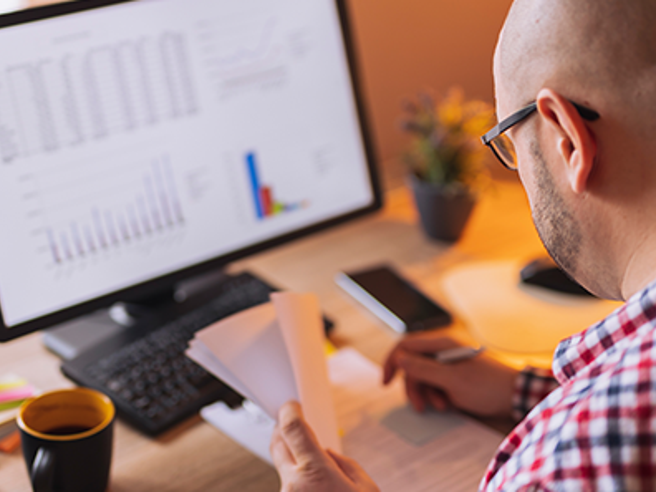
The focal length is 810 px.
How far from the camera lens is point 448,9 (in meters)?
1.80

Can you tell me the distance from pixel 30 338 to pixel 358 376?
46 centimetres

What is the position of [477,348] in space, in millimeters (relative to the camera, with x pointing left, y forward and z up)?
(-189, 1037, -130)

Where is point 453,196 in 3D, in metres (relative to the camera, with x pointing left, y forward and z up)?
(-0.21, 1.36, 0.08)

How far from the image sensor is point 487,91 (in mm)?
1960

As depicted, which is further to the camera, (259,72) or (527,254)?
(527,254)

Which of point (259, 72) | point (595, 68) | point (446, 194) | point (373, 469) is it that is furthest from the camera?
point (446, 194)

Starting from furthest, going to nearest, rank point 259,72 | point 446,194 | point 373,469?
1. point 446,194
2. point 259,72
3. point 373,469

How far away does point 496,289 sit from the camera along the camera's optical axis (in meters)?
1.25

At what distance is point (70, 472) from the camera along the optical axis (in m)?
0.76

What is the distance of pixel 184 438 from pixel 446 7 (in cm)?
122

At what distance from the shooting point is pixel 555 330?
114 centimetres

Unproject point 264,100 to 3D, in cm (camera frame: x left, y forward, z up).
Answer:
(9, 112, 20)

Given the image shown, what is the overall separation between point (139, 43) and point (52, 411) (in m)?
0.46

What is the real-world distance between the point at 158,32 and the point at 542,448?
69 centimetres

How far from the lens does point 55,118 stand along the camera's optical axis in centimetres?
93

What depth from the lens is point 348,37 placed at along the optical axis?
1.20m

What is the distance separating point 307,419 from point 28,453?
0.28 meters

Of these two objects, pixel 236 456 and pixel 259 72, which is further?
pixel 259 72

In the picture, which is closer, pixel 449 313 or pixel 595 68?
pixel 595 68

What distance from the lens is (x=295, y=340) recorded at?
0.86 meters

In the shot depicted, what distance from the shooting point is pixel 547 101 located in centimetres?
65

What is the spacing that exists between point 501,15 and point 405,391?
3.88 feet
